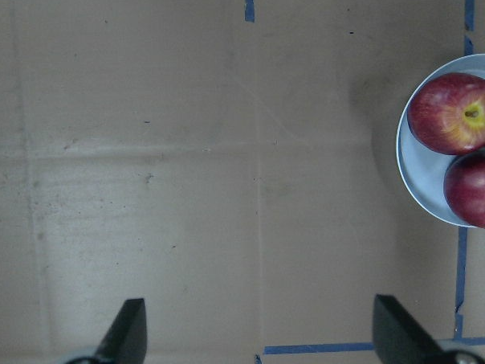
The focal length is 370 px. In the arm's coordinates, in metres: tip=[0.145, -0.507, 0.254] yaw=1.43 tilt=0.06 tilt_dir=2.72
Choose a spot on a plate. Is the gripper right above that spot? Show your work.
Plate: at (423, 166)
Where the gripper would land: (239, 212)
Error right in the image ≈ 0.203 m
Error up in the image ≈ 0.048 m
Image right, in the arm's axes = (cos(yaw), sin(yaw)) = (cos(1.43), sin(1.43)) = (0.140, 0.990)
Image up, in the arm's axes = (-sin(yaw), cos(yaw)) = (-0.990, 0.140)
Move = error right · image right + error up · image up = 0.203 · (0.140, 0.990) + 0.048 · (-0.990, 0.140) = (-0.019, 0.208) m
Goal = tip + move = (0.145, -0.507) + (-0.019, 0.208) = (0.126, -0.299) m
Distance to move = √((-0.019)² + 0.208²) = 0.209 m
Lined up (within 0.02 m)? 0.209 ≥ 0.02, so no
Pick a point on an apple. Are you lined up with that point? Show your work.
Apple: at (446, 110)
Where the gripper would land: (239, 212)
Error right in the image ≈ 0.189 m
Error up in the image ≈ 0.101 m
Image right, in the arm's axes = (cos(yaw), sin(yaw)) = (cos(1.43), sin(1.43)) = (0.140, 0.990)
Image up, in the arm's axes = (-sin(yaw), cos(yaw)) = (-0.990, 0.140)
Move = error right · image right + error up · image up = 0.189 · (0.140, 0.990) + 0.101 · (-0.990, 0.140) = (-0.074, 0.201) m
Goal = tip + move = (0.145, -0.507) + (-0.074, 0.201) = (0.071, -0.306) m
Distance to move = √((-0.074)² + 0.201²) = 0.214 m
Lined up (within 0.02 m)? 0.214 ≥ 0.02, so no
